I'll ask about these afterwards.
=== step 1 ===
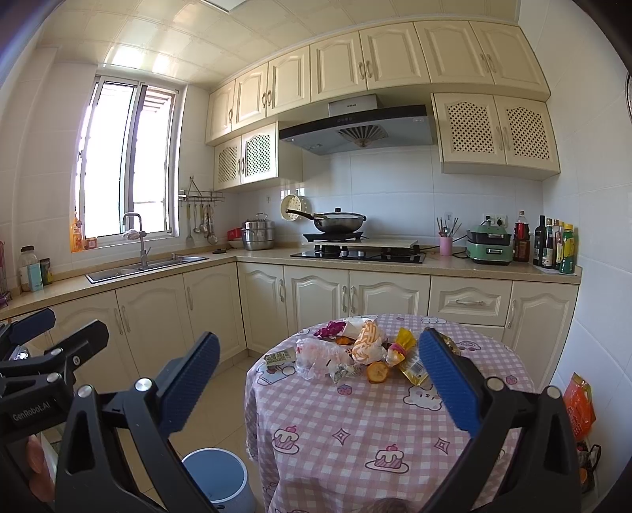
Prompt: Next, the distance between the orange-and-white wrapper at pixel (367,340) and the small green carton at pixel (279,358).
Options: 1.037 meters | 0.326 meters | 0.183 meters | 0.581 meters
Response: 0.183 meters

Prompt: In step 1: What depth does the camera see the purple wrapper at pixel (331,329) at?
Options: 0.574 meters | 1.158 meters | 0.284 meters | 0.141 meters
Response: 0.574 meters

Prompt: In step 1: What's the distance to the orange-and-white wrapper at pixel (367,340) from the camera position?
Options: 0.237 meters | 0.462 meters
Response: 0.462 meters

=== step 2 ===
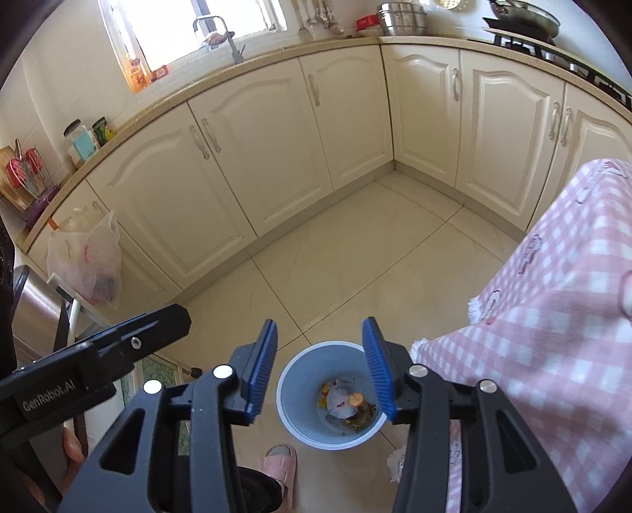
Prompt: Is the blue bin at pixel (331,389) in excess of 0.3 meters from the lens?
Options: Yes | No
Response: Yes

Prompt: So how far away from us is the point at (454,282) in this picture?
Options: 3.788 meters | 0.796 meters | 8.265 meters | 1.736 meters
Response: 0.796 meters

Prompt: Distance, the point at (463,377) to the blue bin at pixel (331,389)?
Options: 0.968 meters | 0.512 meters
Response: 0.512 meters

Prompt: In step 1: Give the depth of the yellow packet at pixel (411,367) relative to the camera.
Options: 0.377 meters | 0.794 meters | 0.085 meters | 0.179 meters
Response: 0.377 meters

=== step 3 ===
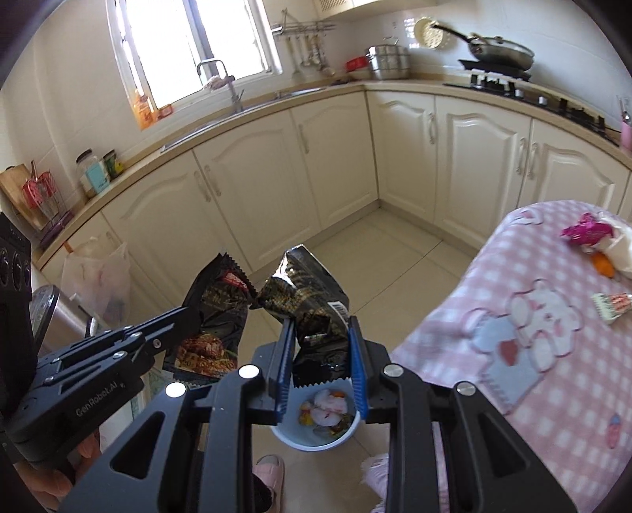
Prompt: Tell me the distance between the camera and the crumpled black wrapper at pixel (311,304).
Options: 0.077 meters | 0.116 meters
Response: 0.116 meters

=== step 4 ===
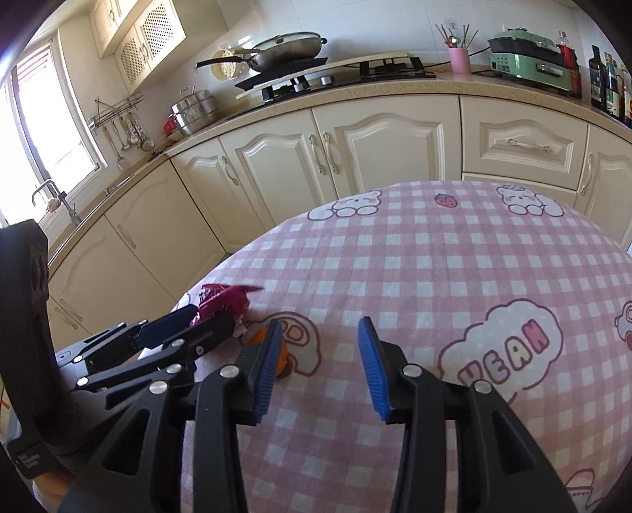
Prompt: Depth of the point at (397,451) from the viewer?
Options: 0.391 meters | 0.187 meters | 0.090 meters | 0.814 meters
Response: 0.090 meters

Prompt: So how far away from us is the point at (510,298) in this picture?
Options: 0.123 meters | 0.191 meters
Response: 0.123 meters

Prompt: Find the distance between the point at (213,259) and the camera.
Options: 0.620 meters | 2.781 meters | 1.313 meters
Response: 1.313 meters

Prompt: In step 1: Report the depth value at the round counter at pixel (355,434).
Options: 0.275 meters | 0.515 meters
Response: 0.275 meters

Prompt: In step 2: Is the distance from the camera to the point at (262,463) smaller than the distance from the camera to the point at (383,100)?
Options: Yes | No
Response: Yes

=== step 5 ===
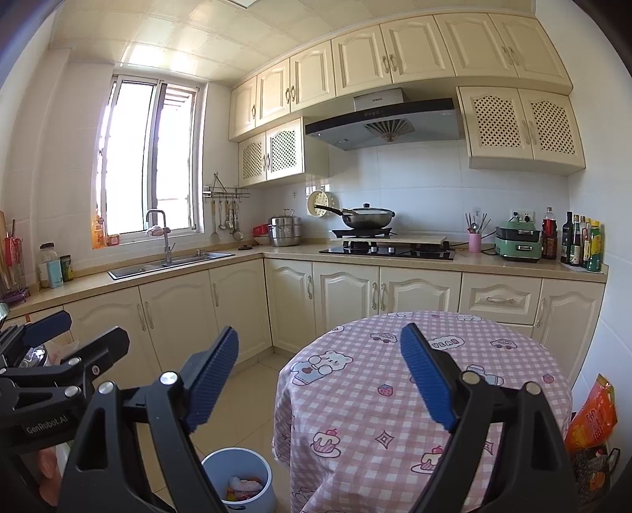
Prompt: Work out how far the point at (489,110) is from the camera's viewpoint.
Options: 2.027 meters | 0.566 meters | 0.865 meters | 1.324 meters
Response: 0.865 meters

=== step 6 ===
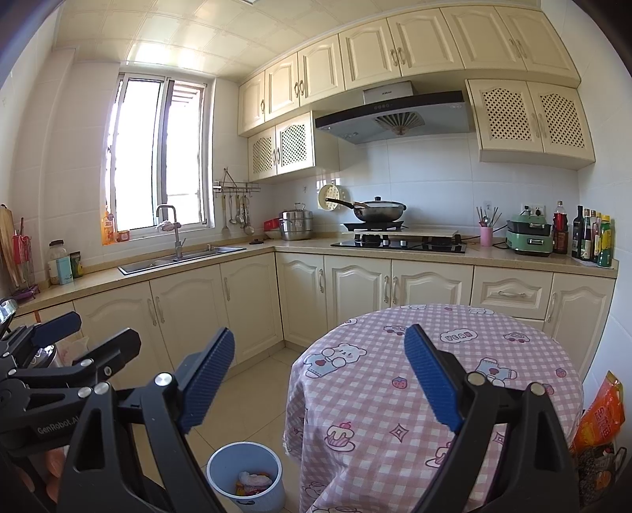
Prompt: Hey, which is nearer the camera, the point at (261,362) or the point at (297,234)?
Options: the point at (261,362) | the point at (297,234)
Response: the point at (261,362)

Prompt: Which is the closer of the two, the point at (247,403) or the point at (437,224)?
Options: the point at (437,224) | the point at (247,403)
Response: the point at (247,403)

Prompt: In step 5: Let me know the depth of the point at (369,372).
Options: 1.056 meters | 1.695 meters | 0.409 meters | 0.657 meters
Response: 0.409 meters

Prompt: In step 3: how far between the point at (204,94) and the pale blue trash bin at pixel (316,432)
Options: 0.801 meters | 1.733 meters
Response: 1.733 meters

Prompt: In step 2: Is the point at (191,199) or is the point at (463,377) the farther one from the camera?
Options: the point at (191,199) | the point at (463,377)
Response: the point at (191,199)

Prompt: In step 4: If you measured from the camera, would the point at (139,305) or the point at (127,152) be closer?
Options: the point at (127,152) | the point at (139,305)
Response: the point at (139,305)

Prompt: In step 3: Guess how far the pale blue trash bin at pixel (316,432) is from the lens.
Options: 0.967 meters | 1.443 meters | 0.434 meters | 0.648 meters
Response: 0.648 meters

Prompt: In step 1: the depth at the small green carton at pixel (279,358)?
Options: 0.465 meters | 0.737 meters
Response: 0.465 meters

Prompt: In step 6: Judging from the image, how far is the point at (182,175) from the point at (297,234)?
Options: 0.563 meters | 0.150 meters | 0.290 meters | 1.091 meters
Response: 1.091 meters

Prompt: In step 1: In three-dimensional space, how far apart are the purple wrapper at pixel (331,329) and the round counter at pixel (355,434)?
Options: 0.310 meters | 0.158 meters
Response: 0.310 meters

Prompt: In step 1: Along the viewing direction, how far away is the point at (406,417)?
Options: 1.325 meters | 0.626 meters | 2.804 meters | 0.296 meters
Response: 0.296 meters

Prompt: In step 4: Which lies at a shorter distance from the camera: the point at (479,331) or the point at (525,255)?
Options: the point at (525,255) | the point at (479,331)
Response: the point at (479,331)

